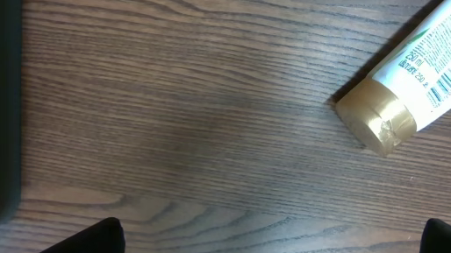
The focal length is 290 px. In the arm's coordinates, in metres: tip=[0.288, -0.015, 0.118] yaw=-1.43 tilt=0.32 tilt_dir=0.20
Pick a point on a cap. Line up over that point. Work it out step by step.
Cap: at (375, 115)
Going straight down, the gripper lands at: (270, 154)
Offset right in the picture ≈ 0.063 m
Offset up in the picture ≈ 0.034 m
Picture right, in the arm's axes = (cos(yaw), sin(yaw)) = (cos(-1.43), sin(-1.43)) = (0.140, -0.990)
Picture up, in the arm's axes = (-sin(yaw), cos(yaw)) = (0.990, 0.140)
Move = offset right * picture right + offset up * picture up = 0.063 * (0.140, -0.990) + 0.034 * (0.990, 0.140) = (0.042, -0.058) m
Goal = tip + move = (0.288, -0.015) + (0.042, -0.058) = (0.330, -0.073) m
Distance to move = sqrt(0.042^2 + (-0.058)^2) = 0.072 m
Already lined up (within 0.02 m)? 0.072 >= 0.02, so no
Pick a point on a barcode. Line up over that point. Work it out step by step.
Barcode: at (448, 81)
Going straight down, the gripper lands at: (270, 154)
Offset right in the picture ≈ 0.108 m
Offset up in the picture ≈ 0.055 m
Picture right, in the arm's axes = (cos(yaw), sin(yaw)) = (cos(-1.43), sin(-1.43)) = (0.140, -0.990)
Picture up, in the arm's axes = (-sin(yaw), cos(yaw)) = (0.990, 0.140)
Move = offset right * picture right + offset up * picture up = 0.108 * (0.140, -0.990) + 0.055 * (0.990, 0.140) = (0.070, -0.099) m
Goal = tip + move = (0.288, -0.015) + (0.070, -0.099) = (0.358, -0.114) m
Distance to move = sqrt(0.070^2 + (-0.099)^2) = 0.121 m
Already lined up (within 0.02 m)? 0.121 >= 0.02, so no
